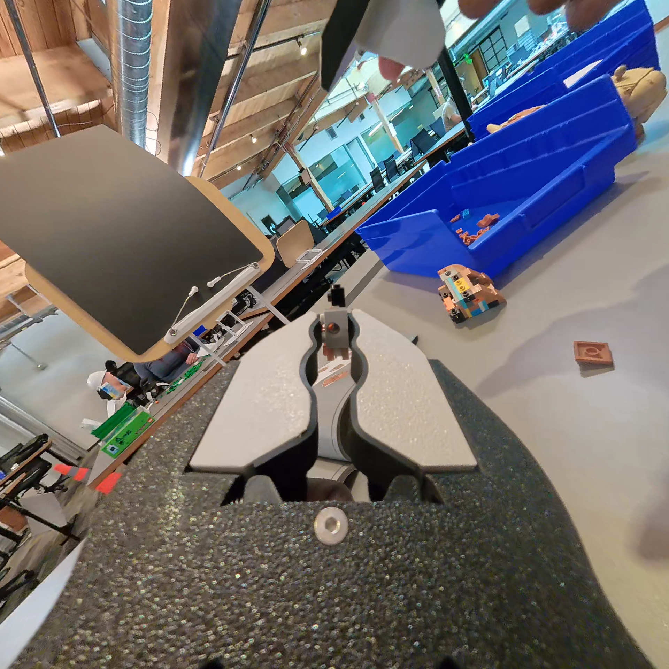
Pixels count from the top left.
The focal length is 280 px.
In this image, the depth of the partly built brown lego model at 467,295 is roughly 26 cm.
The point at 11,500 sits 291 cm from the camera.
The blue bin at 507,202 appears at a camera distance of 45 cm.
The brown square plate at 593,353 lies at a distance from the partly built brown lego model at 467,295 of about 11 cm.
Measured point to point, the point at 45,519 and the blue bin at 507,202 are 431 cm apart.
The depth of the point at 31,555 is 326 cm.
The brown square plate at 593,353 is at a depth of 17 cm.
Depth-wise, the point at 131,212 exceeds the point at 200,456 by 43 cm.
